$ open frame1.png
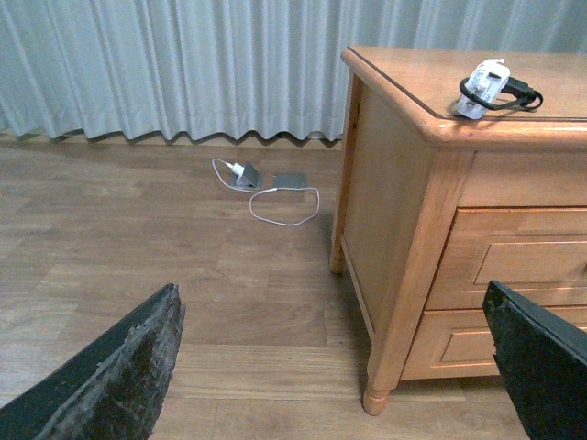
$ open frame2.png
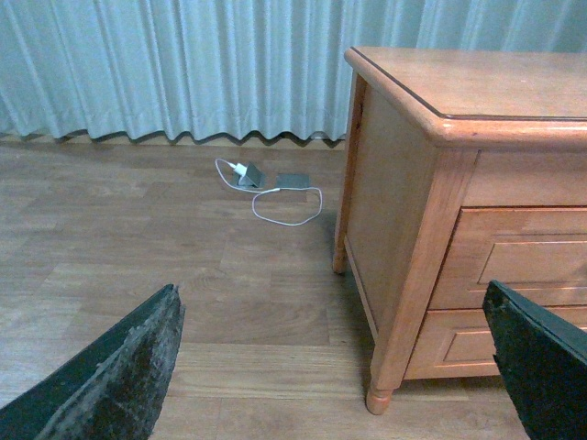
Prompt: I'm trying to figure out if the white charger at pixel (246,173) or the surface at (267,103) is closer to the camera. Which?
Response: The white charger at pixel (246,173).

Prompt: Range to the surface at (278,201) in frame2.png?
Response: Approx. 1.222 meters.

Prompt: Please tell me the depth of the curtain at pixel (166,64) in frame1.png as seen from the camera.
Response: Approx. 1.414 meters.

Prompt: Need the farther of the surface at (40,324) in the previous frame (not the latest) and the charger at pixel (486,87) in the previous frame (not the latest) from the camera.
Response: The surface at (40,324) in the previous frame (not the latest).

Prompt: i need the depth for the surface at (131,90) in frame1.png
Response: Approx. 1.459 meters.

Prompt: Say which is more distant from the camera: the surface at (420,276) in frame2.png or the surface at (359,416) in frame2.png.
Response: The surface at (359,416) in frame2.png.

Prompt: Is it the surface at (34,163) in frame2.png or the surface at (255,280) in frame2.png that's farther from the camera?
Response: The surface at (34,163) in frame2.png.

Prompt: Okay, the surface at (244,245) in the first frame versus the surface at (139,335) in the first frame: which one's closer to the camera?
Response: The surface at (139,335) in the first frame.

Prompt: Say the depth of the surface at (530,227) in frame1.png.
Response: Approx. 0.388 meters.

